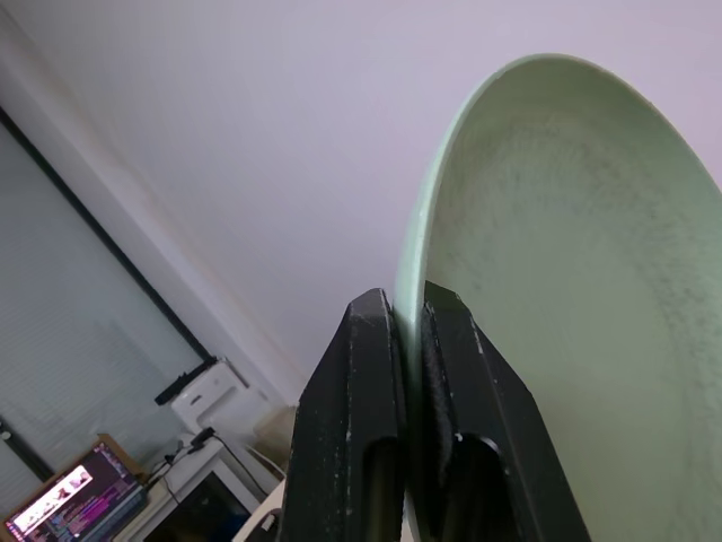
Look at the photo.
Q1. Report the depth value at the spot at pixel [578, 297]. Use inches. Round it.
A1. The camera is separated from the spot at pixel [578, 297] by 6 inches.

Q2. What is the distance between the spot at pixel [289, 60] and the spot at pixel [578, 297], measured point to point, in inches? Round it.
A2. Taking depth into account, the spot at pixel [289, 60] and the spot at pixel [578, 297] are 33 inches apart.

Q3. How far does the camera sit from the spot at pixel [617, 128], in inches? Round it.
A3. From the lens, the spot at pixel [617, 128] is about 7 inches away.

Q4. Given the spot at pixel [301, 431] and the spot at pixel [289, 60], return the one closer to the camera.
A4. Of the spot at pixel [301, 431] and the spot at pixel [289, 60], the one in front from the camera's view is the spot at pixel [301, 431].

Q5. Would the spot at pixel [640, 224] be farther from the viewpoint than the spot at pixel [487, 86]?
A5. Yep.

